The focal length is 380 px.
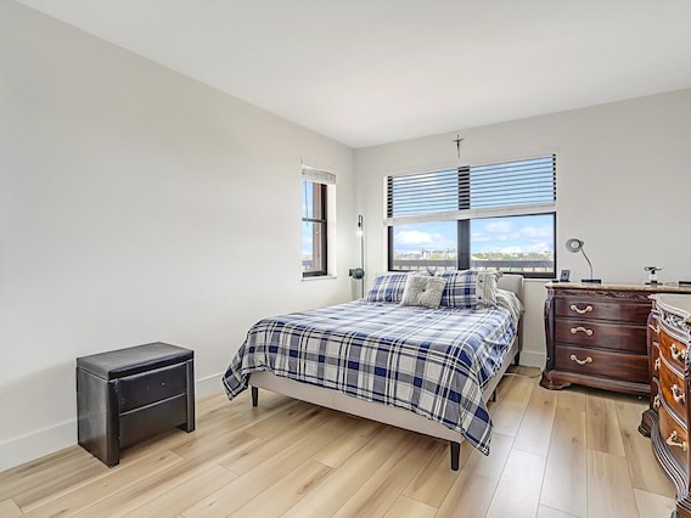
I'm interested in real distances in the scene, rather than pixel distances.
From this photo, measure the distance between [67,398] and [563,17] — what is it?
12.2ft

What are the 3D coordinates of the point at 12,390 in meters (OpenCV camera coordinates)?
(-1.85, 0.73, 2.09)

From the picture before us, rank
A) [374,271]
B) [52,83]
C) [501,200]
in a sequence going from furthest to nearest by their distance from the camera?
[374,271]
[501,200]
[52,83]

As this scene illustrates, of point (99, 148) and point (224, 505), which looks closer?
point (224, 505)

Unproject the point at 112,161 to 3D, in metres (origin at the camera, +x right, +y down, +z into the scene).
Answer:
(-1.57, -0.66, 2.54)

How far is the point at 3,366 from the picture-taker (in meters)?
2.05

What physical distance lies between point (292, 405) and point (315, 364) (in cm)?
67

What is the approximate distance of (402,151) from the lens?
479 centimetres

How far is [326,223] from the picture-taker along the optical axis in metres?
4.76

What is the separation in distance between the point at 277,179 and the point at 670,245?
361cm

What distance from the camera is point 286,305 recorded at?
399 cm

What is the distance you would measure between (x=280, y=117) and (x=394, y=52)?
5.23 ft

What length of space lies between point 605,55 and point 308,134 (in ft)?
8.94

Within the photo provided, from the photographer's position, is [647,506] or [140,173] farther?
[140,173]

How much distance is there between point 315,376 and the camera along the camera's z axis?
251 cm

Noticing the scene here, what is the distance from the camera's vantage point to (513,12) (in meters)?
2.22

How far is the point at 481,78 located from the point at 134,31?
2482mm

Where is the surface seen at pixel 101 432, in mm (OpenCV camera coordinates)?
(-1368, 971, 2117)

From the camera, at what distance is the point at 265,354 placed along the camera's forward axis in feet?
8.99

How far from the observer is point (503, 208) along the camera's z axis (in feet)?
13.7

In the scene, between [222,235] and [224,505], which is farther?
[222,235]

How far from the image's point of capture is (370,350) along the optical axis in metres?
2.33

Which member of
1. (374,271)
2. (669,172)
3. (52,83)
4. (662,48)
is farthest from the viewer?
(374,271)
